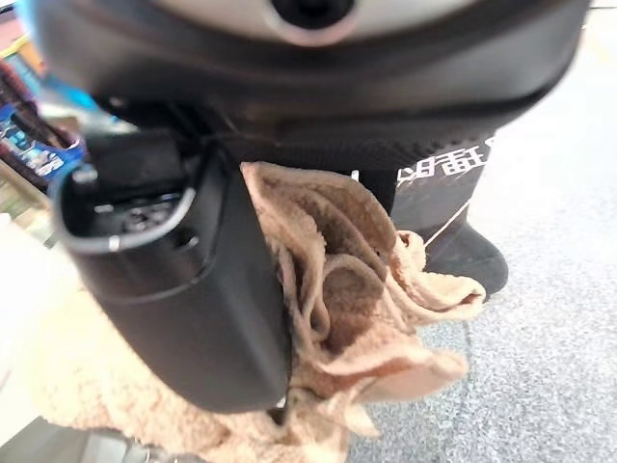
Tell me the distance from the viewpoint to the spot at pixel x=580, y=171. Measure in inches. It's 22.4 in away.
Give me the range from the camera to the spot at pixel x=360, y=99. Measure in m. It's about 0.052 m away.
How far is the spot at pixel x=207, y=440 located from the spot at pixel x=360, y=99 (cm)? I'd say 10.2 cm.
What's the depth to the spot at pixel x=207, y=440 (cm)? Somewhere near 8.9 cm.
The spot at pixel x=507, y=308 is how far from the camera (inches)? Approximately 18.1 in.
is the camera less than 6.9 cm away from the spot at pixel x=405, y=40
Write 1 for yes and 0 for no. 1
